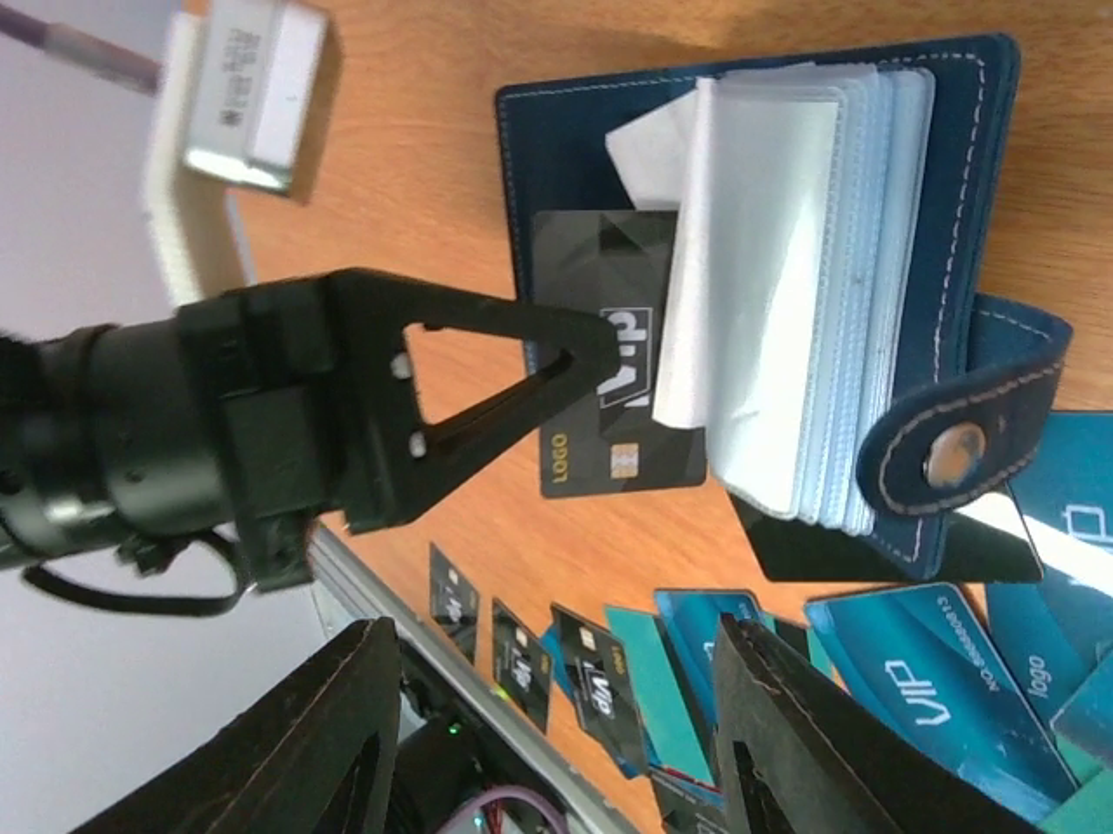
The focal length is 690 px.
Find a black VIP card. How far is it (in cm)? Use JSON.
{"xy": [600, 261], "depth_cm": 19.4}
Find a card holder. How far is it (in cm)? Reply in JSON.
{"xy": [941, 412], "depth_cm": 9.6}
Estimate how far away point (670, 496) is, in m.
0.25
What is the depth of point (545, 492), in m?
0.21
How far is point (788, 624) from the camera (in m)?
0.23
